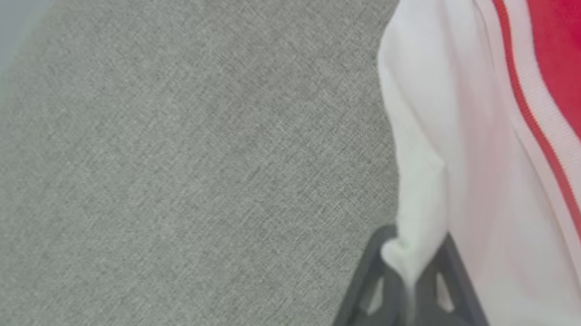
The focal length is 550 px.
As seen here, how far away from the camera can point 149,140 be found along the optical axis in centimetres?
25.4

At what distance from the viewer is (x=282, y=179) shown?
22.5 cm

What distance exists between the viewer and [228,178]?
235 mm

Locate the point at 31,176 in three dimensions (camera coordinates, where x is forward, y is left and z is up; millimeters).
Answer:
(282, 114, -7)

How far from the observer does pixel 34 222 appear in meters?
0.28

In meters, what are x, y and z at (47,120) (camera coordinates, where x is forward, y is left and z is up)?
(0.284, 0.107, 0.019)

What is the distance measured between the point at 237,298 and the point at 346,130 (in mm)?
80

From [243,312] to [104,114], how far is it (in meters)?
0.11

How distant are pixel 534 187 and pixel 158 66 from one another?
16.8 cm

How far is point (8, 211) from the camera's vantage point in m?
0.28

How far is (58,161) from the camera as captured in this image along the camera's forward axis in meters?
0.28

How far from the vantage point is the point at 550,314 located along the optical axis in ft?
0.56

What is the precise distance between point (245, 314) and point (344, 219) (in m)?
0.06

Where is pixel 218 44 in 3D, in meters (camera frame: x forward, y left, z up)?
(0.247, 0.028, 0.050)

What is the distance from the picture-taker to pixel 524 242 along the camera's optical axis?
0.569ft

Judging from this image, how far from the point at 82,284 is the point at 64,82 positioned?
0.306 ft

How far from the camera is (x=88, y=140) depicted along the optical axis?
0.883 feet

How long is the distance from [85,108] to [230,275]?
105 millimetres
